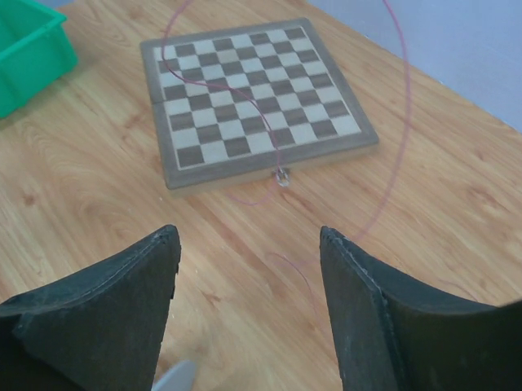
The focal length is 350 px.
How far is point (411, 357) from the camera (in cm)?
6.1
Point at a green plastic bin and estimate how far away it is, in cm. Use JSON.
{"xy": [15, 57], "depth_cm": 46.0}
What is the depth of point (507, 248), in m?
0.428
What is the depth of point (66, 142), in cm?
47.9
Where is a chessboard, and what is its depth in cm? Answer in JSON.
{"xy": [267, 59], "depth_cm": 54.8}
